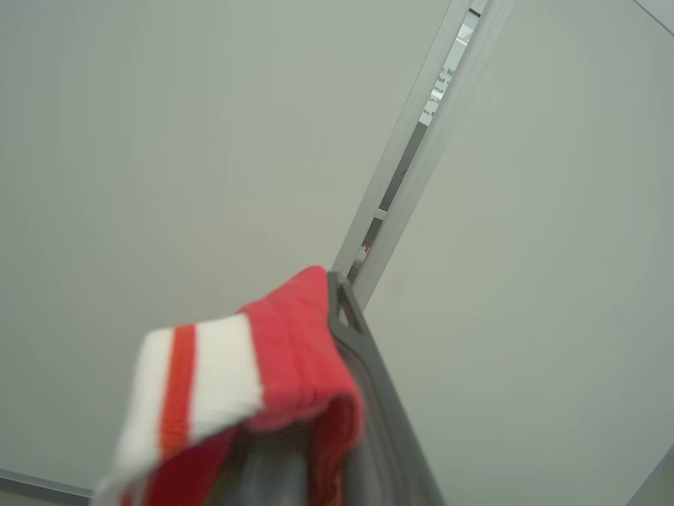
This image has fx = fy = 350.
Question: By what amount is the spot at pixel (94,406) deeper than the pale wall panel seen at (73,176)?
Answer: Roughly 0.093 metres

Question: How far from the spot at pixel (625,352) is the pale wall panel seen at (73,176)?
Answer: Roughly 1.077 metres

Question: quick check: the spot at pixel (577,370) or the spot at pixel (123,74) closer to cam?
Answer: The spot at pixel (123,74)

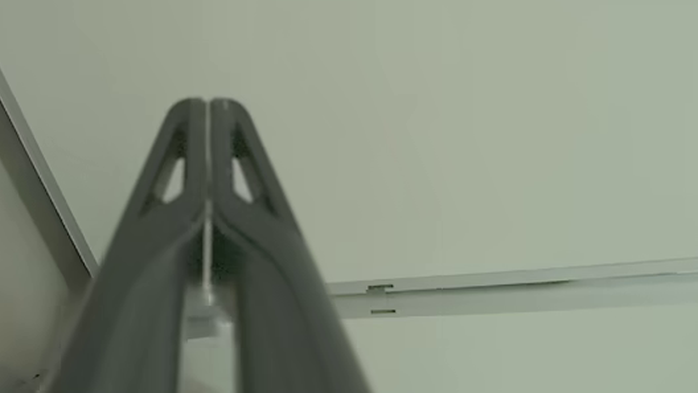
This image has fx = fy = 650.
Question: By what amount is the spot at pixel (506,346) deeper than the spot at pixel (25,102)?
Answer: Roughly 0.312 metres

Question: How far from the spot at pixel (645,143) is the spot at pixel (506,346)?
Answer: Roughly 0.368 metres

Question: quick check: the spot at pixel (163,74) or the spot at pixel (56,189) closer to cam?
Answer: The spot at pixel (163,74)

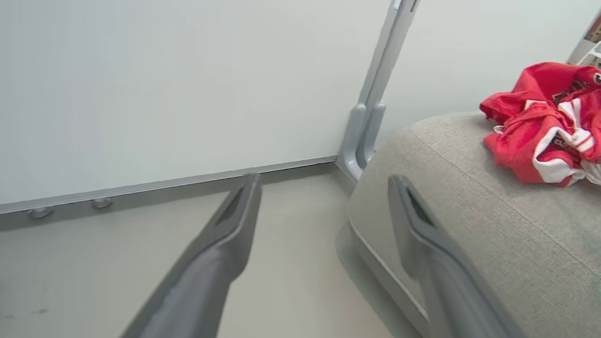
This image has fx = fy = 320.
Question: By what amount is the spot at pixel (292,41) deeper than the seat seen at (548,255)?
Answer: Roughly 0.246 metres

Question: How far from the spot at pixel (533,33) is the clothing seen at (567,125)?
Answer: Roughly 0.781 metres

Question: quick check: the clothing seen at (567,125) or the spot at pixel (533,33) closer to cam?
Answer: The clothing seen at (567,125)

